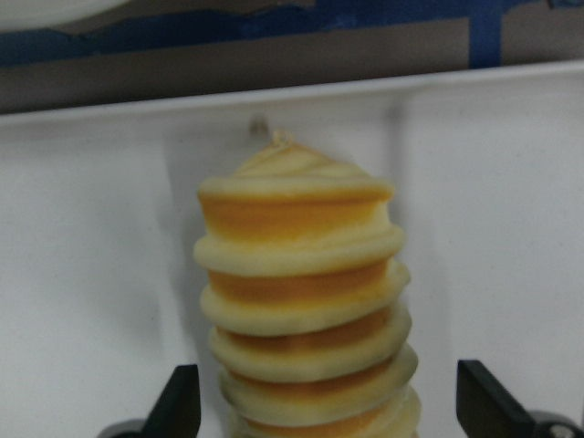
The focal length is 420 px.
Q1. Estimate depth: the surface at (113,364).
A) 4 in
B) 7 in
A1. B

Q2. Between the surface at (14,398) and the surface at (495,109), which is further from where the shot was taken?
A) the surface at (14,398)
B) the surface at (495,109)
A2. A

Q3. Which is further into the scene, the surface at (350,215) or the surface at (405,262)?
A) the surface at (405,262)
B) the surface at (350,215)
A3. A

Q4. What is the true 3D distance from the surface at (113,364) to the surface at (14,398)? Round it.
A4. 2 in.

